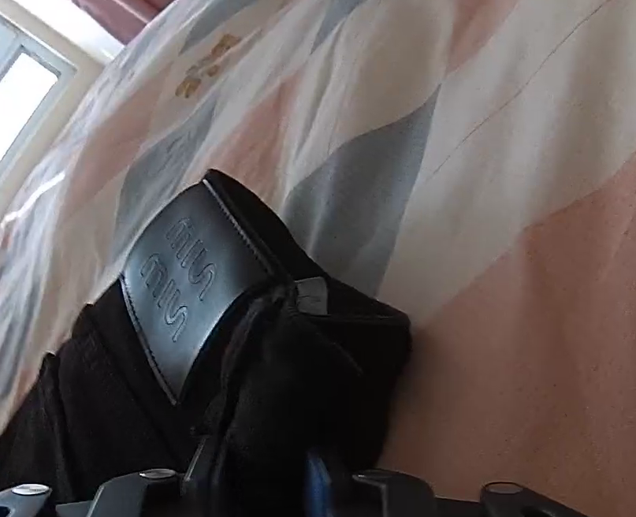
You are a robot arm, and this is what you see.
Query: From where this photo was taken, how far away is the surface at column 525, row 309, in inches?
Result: 5.7 in.
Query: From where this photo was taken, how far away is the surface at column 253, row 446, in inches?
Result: 4.8 in.
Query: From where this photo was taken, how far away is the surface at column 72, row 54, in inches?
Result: 96.5 in.
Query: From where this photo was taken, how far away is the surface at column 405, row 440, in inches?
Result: 5.9 in.
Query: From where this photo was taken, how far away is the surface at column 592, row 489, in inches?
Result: 4.6 in.
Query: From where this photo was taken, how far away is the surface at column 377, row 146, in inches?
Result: 10.0 in.
